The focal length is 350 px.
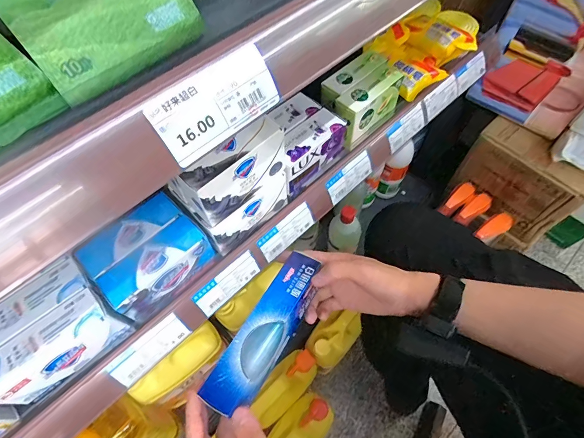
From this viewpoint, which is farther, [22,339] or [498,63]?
[498,63]

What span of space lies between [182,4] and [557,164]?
2.336 ft

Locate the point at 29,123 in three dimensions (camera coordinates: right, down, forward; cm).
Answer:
(-12.4, -4.5, 16.6)

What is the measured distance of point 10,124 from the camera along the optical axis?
0.16 m

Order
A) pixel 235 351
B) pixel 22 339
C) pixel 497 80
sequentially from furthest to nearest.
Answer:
1. pixel 497 80
2. pixel 235 351
3. pixel 22 339

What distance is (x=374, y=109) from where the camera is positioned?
0.43 meters

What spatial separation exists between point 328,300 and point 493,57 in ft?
1.89

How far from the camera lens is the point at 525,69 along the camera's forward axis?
643mm

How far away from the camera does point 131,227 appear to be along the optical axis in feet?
1.11

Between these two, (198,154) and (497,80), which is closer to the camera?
(198,154)

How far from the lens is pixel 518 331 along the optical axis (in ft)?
1.20

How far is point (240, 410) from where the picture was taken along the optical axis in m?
0.32

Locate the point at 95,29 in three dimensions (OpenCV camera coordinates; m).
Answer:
(-0.093, -0.090, 0.166)

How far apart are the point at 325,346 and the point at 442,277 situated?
13.31 inches

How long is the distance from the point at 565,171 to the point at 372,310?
0.49m

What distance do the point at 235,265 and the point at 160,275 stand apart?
96 mm

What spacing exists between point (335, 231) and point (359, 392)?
1.299 ft

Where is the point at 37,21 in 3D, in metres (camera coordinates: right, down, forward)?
(-0.114, -0.088, 0.157)

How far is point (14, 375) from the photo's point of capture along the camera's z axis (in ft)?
0.92

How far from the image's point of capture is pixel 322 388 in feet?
2.69

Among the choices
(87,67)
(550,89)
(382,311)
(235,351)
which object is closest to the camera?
(87,67)

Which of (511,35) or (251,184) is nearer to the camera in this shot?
(251,184)

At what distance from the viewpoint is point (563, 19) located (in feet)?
1.92
